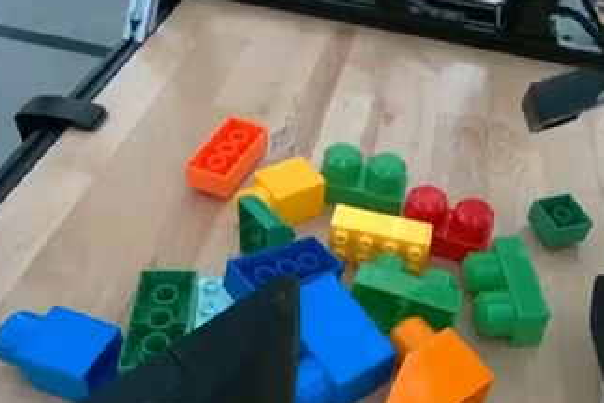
<question>To set a block down between the small blue brick located at (60,346) and the green brick located at (366,185) in the image, which side of the green brick located at (366,185) should it go on, right or left?</question>
<answer>left</answer>
<question>Suppose the picture is shown in a mirror. Does the small blue brick located at (60,346) then appear on the left?</question>
<answer>no</answer>
